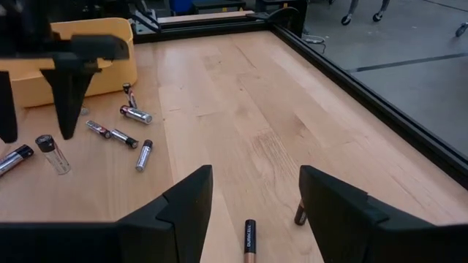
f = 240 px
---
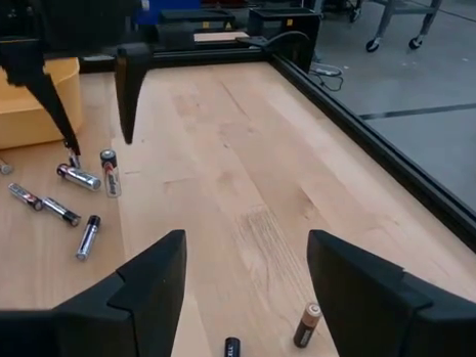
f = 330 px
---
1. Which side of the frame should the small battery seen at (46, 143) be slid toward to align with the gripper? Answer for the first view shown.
right
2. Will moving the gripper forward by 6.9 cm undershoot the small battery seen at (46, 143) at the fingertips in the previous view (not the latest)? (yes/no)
yes
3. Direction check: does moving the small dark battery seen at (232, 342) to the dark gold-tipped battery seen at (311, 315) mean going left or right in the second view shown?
right
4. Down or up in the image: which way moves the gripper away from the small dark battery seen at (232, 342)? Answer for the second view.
up
